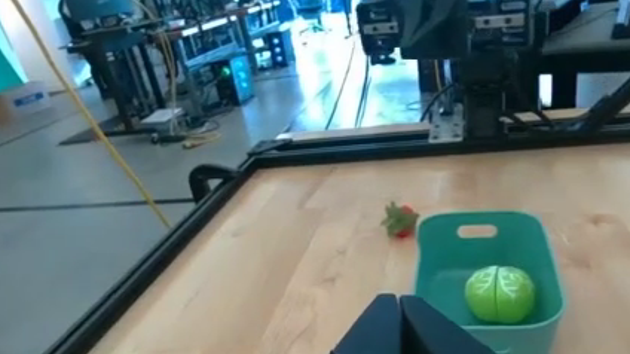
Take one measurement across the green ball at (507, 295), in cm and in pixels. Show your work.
True size ≈ 5.0 cm
Edges: (465, 295), (534, 295)
Apparent size = 534 - 465 = 69 px
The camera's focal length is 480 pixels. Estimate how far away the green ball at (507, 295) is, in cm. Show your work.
Depth = focal length · true size / apparent size = 480 · 5.0 / 69 = 34.8 cm
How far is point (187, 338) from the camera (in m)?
0.425
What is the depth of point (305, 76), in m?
5.115
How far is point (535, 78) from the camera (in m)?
1.007
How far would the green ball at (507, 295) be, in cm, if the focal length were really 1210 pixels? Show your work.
Depth = focal length · true size / apparent size = 1210 · 5.0 / 69 = 87.7 cm
